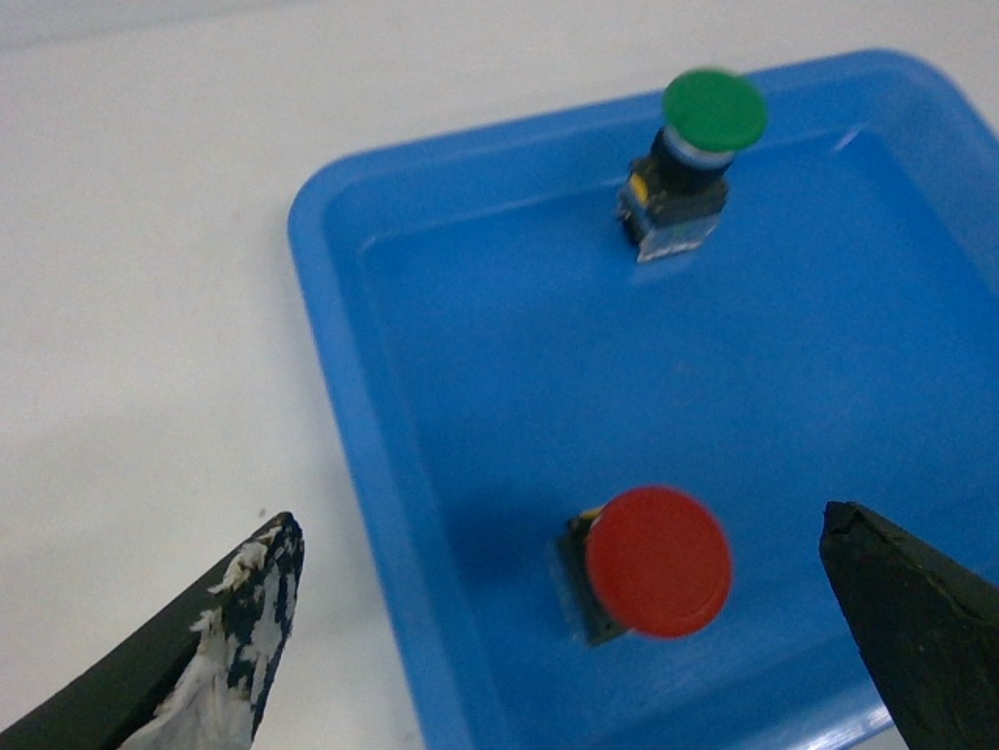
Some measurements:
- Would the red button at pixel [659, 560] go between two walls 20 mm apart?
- No.
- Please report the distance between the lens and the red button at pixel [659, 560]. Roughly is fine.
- Around 17 cm.
